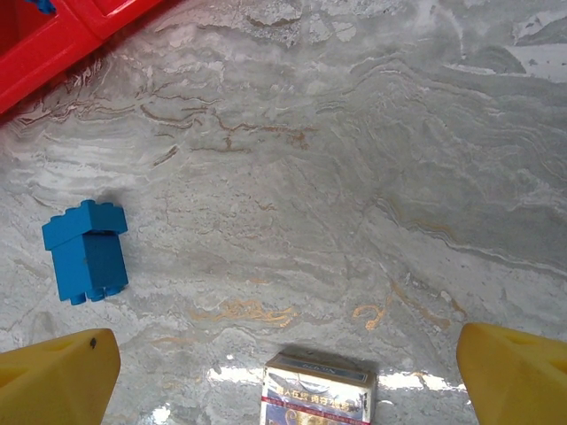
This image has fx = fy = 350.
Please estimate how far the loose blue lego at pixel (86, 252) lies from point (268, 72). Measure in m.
0.17 m
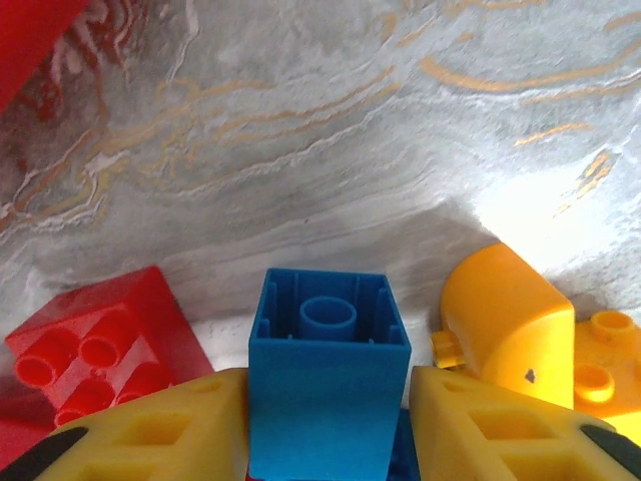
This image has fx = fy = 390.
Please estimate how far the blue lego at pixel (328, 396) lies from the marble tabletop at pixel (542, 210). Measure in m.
0.07 m
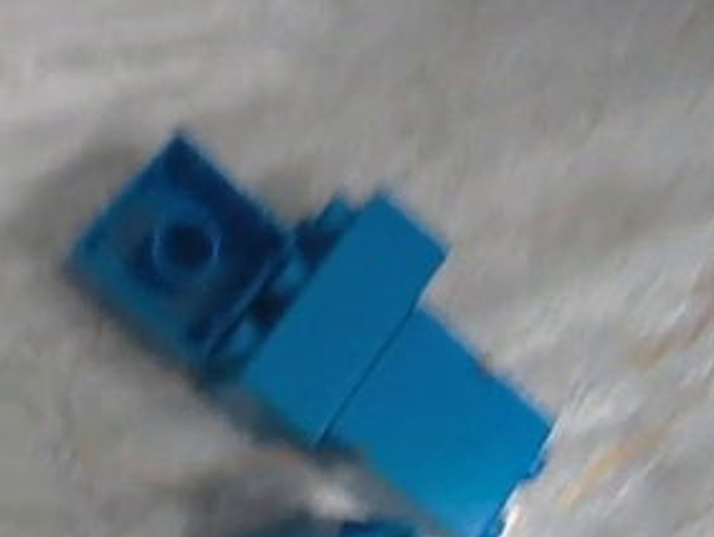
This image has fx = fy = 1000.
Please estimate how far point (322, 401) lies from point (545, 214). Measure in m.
0.09 m
